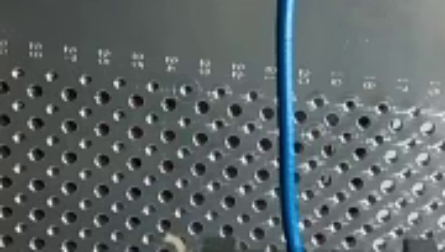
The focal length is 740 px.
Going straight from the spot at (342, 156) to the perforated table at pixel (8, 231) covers 21.8 cm.
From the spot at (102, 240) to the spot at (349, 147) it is 17.0 cm.
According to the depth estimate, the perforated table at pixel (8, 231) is 49.3 cm from the camera.
